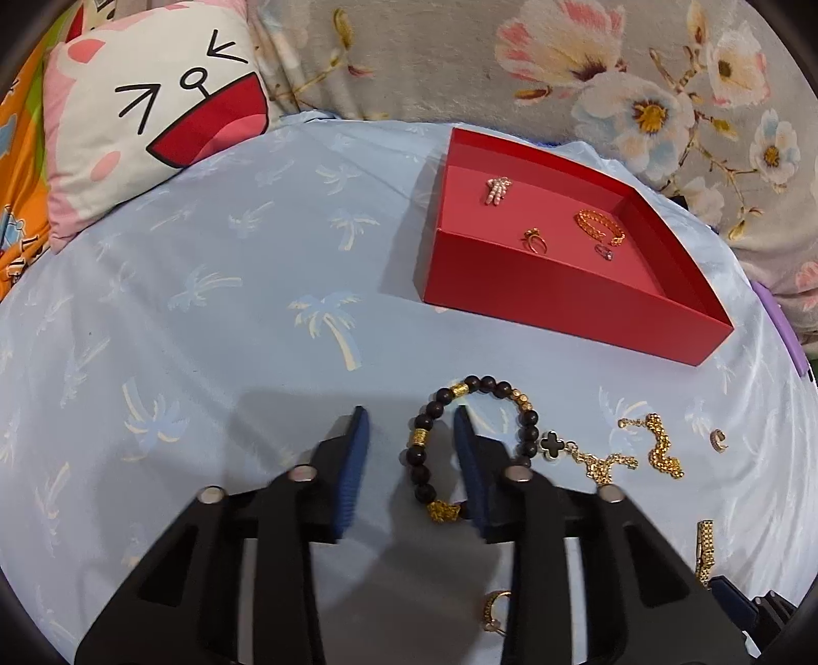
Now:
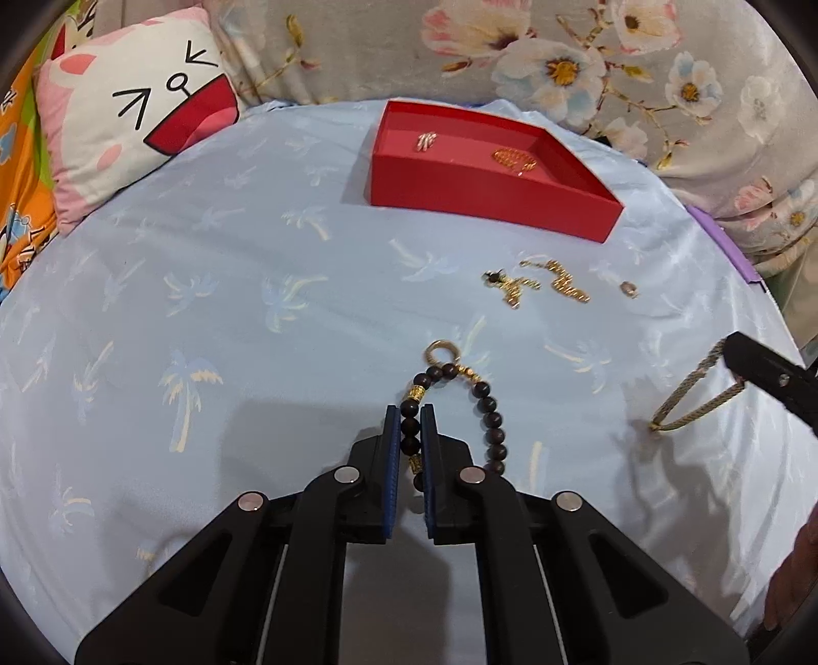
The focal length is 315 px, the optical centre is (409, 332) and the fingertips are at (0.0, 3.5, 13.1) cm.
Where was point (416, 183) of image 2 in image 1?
[485, 277]
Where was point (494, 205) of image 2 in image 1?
[578, 316]
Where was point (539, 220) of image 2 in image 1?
[630, 338]
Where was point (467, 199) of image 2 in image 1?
[545, 305]
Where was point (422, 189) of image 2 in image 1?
[491, 285]
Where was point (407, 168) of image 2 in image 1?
[476, 254]
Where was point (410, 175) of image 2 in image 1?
[479, 264]
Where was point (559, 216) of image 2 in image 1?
[655, 335]
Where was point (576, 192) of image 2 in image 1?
[685, 308]
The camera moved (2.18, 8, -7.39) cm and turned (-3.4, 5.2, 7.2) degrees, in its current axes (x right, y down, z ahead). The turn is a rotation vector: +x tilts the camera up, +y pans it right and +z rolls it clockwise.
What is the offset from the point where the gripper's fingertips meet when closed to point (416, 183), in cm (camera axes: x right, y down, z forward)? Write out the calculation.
Match in image 1: (485, 277)
Lens distortion: too large to triangulate
Depth by eye ≈ 23.5 cm
Right of the camera ≈ 0.6 cm
Down from the camera ≈ -12.0 cm
Offset = (right, down, depth) − fingertips = (0.6, -12.0, 23.5) − (0.0, 3.5, 13.1) = (0.6, -15.5, 10.4) cm
Between the fingers? no
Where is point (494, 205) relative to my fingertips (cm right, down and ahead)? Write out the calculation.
Match in image 1: (578, 316)
Lens distortion: too large to triangulate
Depth by eye ≈ 25.0 cm
Right of the camera ≈ 7.4 cm
Down from the camera ≈ -10.9 cm
Offset = (right, down, depth) − fingertips = (7.4, -10.9, 25.0) − (0.0, 3.5, 13.1) = (7.4, -14.4, 11.9) cm
Between the fingers? no
